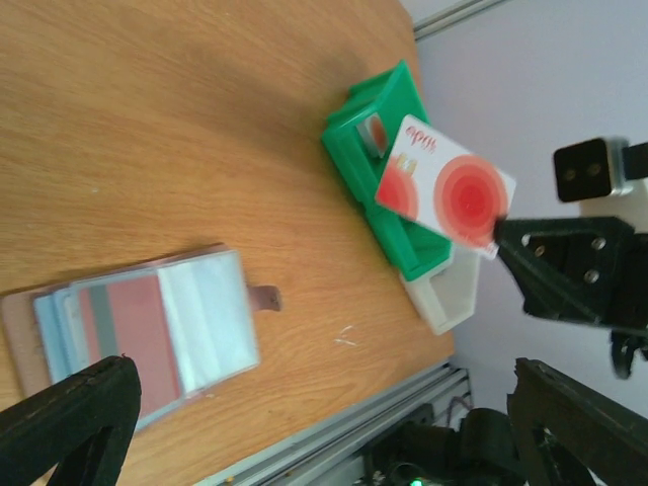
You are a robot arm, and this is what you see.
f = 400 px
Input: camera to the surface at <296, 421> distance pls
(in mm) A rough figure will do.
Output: Roughly 368 millimetres
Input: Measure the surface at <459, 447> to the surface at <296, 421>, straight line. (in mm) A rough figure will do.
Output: Roughly 210 millimetres
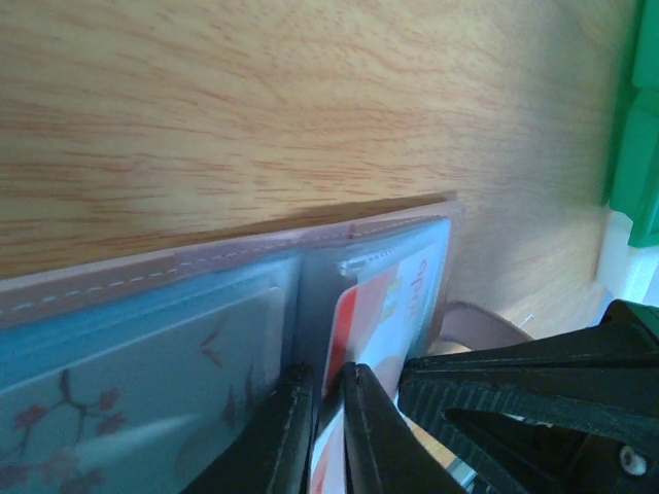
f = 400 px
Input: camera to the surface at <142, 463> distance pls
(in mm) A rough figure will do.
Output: Roughly 71 millimetres
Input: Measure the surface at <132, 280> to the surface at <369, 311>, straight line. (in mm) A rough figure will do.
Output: Roughly 55 millimetres
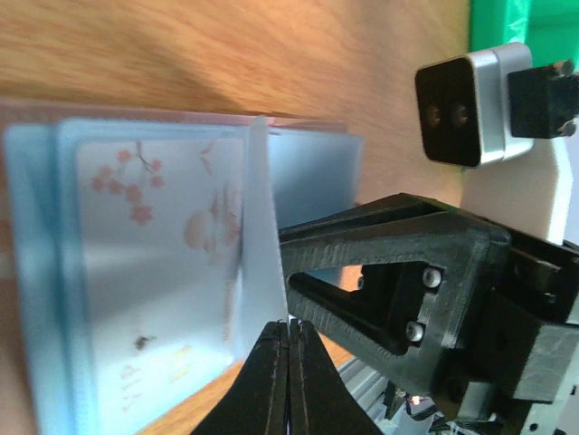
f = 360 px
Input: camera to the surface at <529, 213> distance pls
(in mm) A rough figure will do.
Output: Roughly 126 millimetres
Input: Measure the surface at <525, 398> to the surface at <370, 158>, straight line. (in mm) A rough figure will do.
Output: Roughly 145 millimetres
